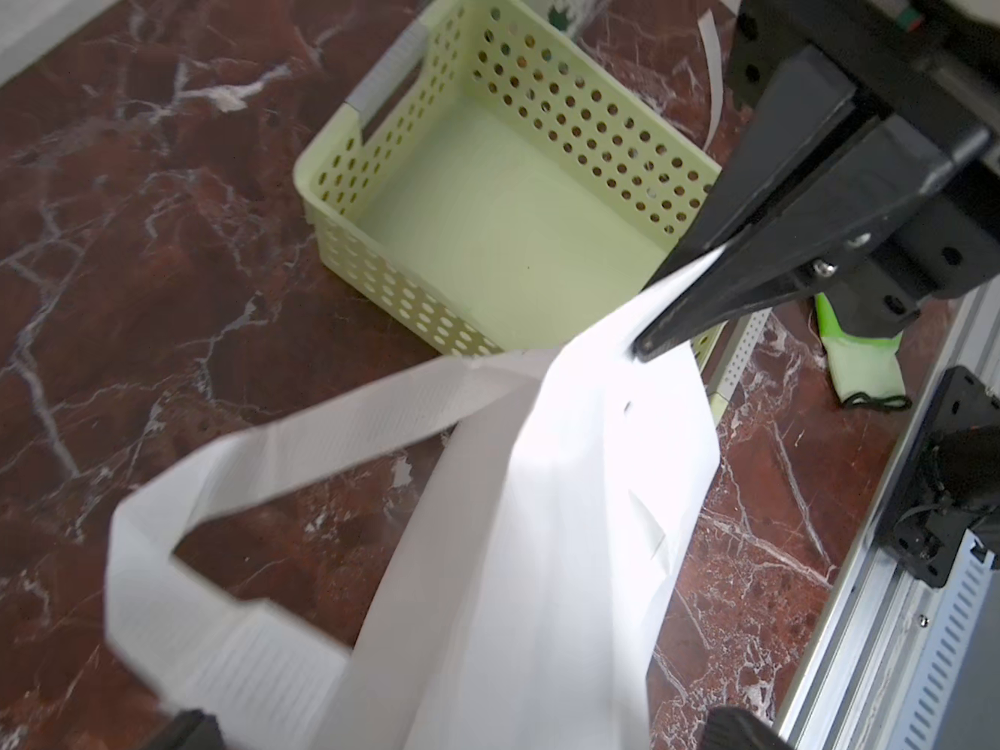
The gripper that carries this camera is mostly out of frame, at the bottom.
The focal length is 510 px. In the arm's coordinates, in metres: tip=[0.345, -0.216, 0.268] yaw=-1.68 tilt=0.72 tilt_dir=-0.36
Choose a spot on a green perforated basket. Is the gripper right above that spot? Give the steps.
Green perforated basket: pixel (505, 201)
Going straight down, the gripper lands at: (377, 618)
Error right in the image: about 0.092 m
Error up in the image: about 0.304 m
Image right, in the arm's axes = (cos(yaw), sin(yaw)) = (cos(-1.68), sin(-1.68)) = (-0.109, -0.994)
Image up, in the arm's axes = (-sin(yaw), cos(yaw)) = (0.994, -0.109)
Move = error right * image right + error up * image up = 0.092 * (-0.109, -0.994) + 0.304 * (0.994, -0.109) = (0.292, -0.125) m
Goal = tip + move = (0.345, -0.216) + (0.292, -0.125) = (0.637, -0.341) m
Distance to move = sqrt(0.292^2 + (-0.125)^2) = 0.318 m
Lined up (within 0.02 m)? 0.318 >= 0.02, so no
